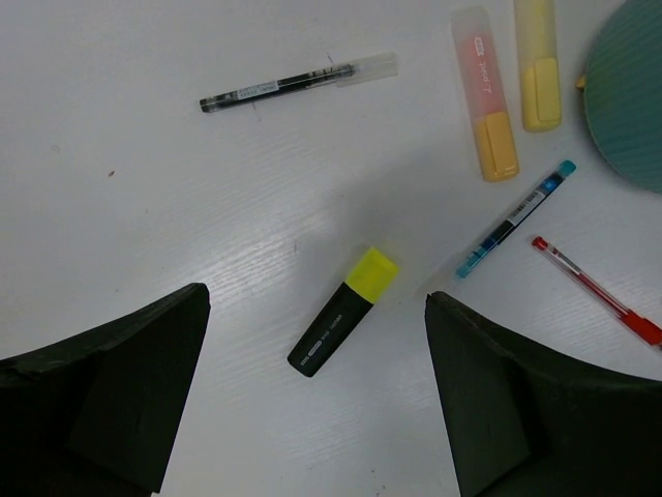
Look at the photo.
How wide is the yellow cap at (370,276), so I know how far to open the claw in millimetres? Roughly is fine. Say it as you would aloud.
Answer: twenty-seven millimetres
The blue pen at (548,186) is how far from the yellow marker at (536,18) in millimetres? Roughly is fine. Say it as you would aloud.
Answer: one hundred fourteen millimetres
